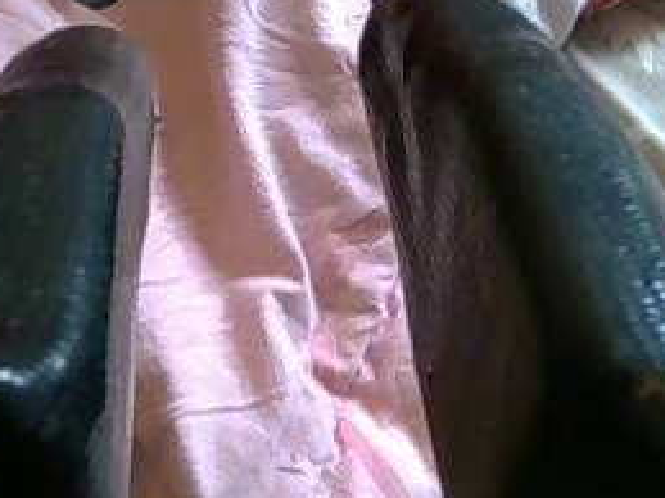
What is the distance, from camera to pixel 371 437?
0.36 metres

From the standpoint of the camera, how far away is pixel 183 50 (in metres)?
0.39

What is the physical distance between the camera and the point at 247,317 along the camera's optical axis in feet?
1.17

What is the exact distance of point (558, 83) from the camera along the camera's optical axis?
0.08m

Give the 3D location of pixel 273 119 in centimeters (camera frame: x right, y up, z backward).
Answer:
(-2.4, 4.9, -38.6)

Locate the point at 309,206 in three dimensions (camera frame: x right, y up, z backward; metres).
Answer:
(-0.010, 0.016, -0.381)

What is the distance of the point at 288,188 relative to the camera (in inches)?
14.98

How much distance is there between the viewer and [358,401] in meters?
0.36

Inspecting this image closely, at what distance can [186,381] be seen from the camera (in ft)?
1.09

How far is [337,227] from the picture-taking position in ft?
1.25

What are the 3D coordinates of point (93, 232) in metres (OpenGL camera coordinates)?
(-0.017, 0.001, -0.072)

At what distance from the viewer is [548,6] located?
440 mm
